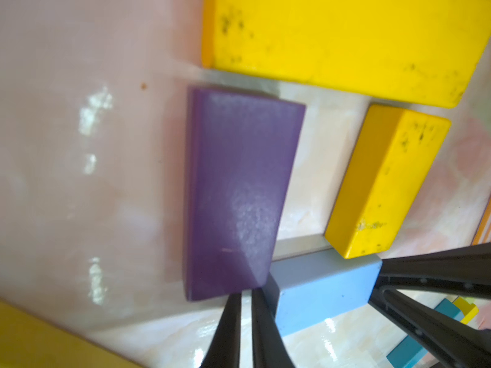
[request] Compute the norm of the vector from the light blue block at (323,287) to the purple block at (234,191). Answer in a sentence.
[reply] The distance separating the light blue block at (323,287) and the purple block at (234,191) is roughly 2.5 inches.
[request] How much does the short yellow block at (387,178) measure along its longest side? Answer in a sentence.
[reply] The real-world length of the short yellow block at (387,178) comes to approximately 2.3 inches.
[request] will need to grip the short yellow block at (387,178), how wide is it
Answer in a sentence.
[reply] For the short yellow block at (387,178), the width is 1.3 inches.
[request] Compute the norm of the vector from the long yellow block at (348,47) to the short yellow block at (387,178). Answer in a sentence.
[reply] The estimated distance from the short yellow block at (387,178) to the long yellow block at (348,47) is 1.9 inches.
